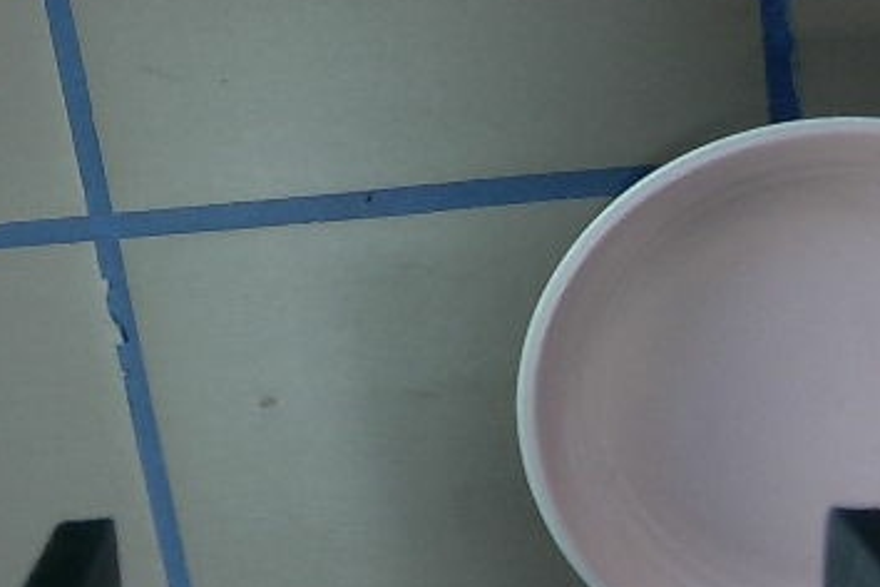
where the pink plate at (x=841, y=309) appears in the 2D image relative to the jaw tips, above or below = above
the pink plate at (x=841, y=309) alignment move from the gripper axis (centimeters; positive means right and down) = (+13.8, +2.6)
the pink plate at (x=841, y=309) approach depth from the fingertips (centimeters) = 21.4
